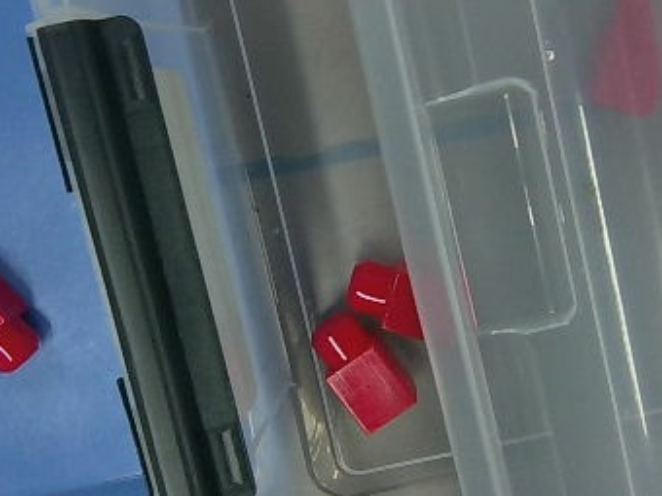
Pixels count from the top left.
Input: How much extra depth does the surface at x=343, y=232 have over the black latch at pixel x=150, y=288 (centimetres)?
Output: 17.4
Input: Find the depth of the surface at x=275, y=308. Answer in centimetres.
Output: 47.5
Input: Let me know the depth of the surface at x=209, y=111. Answer in centimetres.
Output: 44.4
